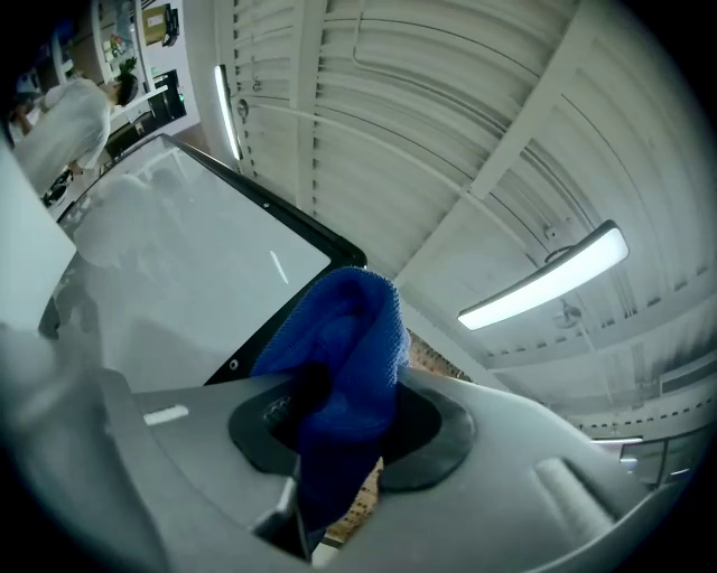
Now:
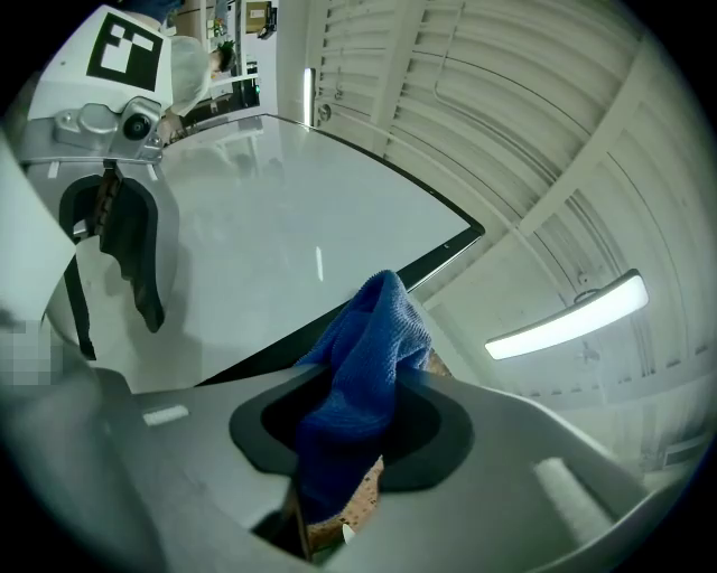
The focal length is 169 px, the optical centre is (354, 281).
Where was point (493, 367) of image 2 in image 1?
[473, 335]
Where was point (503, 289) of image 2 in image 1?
[467, 257]
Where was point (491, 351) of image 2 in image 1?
[466, 323]
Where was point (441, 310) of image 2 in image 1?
[409, 288]
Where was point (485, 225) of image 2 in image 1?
[434, 194]
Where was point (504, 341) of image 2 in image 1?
[479, 311]
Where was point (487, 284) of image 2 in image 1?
[449, 255]
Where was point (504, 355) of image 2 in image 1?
[481, 324]
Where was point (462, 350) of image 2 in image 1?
[439, 324]
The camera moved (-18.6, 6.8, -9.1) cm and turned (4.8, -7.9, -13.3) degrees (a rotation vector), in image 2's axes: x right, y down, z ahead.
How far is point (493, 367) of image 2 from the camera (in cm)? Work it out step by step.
Same point in image 1: (473, 335)
Lens distortion: too large to triangulate
Depth by eye ~ 140.9 cm
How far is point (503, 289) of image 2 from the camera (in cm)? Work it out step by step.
Same point in image 1: (467, 257)
Lens distortion: too large to triangulate
Depth by eye ~ 111.5 cm
